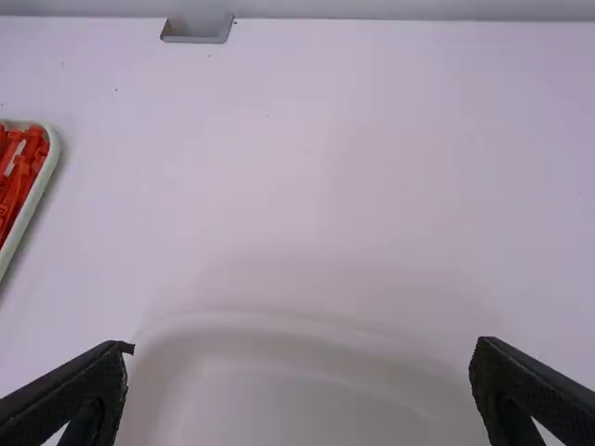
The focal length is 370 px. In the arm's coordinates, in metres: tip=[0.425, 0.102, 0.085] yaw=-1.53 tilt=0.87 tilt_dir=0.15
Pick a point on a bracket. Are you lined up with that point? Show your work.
Bracket: pixel (197, 28)
Spot straight below the gripper: (328, 373)
Offset right in the picture ≈ -0.114 m
Offset up in the picture ≈ 0.304 m
Picture right, in the arm's axes = (cos(yaw), sin(yaw)) = (cos(-1.53), sin(-1.53)) = (0.041, -0.999)
Picture up, in the arm's axes = (-sin(yaw), cos(yaw)) = (0.999, 0.041)
Move = offset right · picture right + offset up · picture up = -0.114 · (0.041, -0.999) + 0.304 · (0.999, 0.041) = (0.299, 0.126) m
New position = tip + move = (0.425, 0.102) + (0.299, 0.126) = (0.724, 0.228) m
Length of the move = √(0.299² + 0.126²) = 0.324 m
Lined up (within 0.02 m)? 0.324 ≥ 0.02, so no
